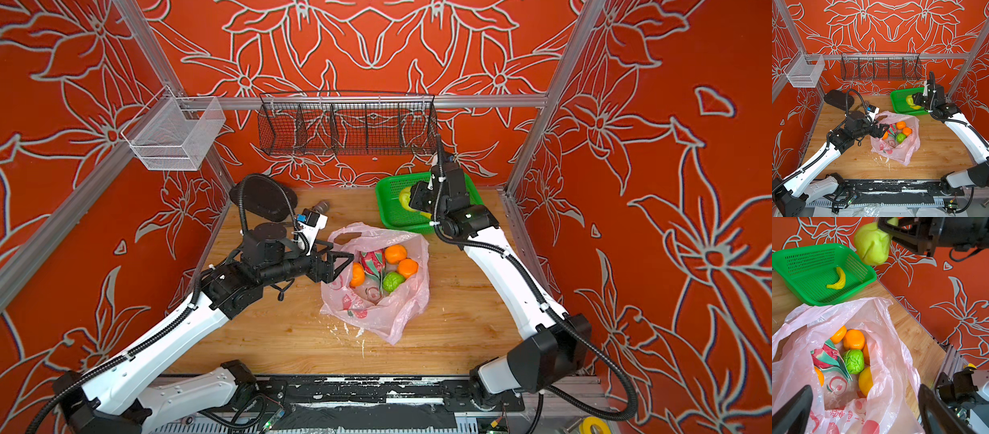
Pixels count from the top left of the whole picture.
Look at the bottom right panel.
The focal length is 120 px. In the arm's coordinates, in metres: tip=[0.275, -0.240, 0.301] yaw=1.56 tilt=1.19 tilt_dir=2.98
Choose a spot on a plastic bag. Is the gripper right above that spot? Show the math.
Plastic bag: pixel (885, 348)
Going straight down, the gripper lands at: (827, 415)
Offset right in the picture ≈ 0.148 m
Offset up in the picture ≈ 0.161 m
Picture right, in the arm's axes = (cos(yaw), sin(yaw)) = (cos(1.56), sin(1.56)) = (0.011, 1.000)
Picture up, in the arm's axes = (-sin(yaw), cos(yaw)) = (-1.000, 0.011)
Move = offset right × picture right + offset up × picture up = 0.148 × (0.011, 1.000) + 0.161 × (-1.000, 0.011) = (-0.159, 0.150) m
New position = tip + move = (0.275, -0.240) + (-0.159, 0.150) = (0.116, -0.090) m
Distance to move = √((-0.159)² + 0.150²) = 0.219 m
Lined up (within 0.02 m)? 0.219 ≥ 0.02, so no
